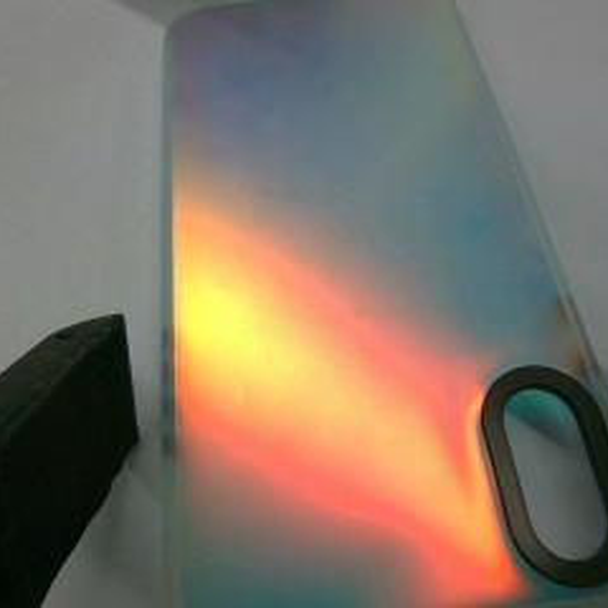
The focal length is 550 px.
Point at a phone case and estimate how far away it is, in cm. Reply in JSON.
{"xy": [401, 464], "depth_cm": 9.8}
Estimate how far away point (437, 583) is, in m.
0.089
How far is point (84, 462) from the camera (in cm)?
7.3
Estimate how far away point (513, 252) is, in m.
0.116
